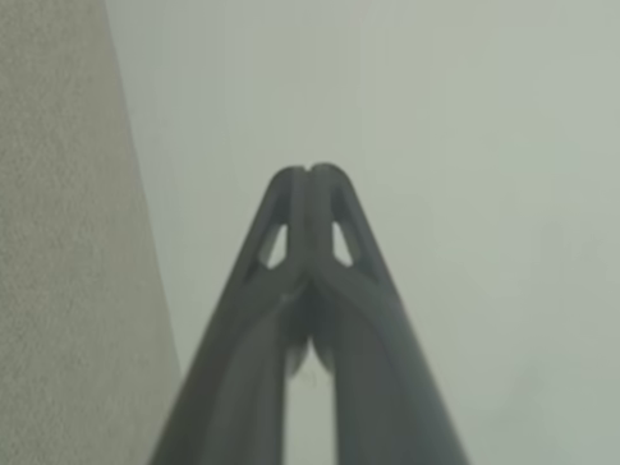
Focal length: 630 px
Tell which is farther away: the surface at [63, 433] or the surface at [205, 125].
The surface at [205, 125].
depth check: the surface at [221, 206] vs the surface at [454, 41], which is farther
The surface at [221, 206].
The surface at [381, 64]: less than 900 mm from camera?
Yes.
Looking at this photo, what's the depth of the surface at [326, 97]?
622 mm.
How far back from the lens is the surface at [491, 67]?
580 mm.
